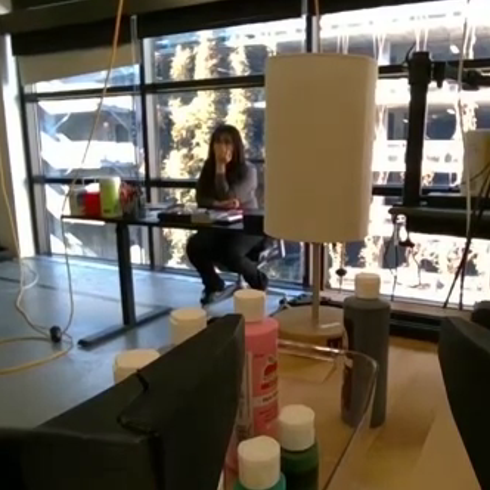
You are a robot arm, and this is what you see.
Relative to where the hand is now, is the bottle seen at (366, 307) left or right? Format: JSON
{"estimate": "right"}

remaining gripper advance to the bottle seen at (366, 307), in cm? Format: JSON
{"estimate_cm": 34.0}

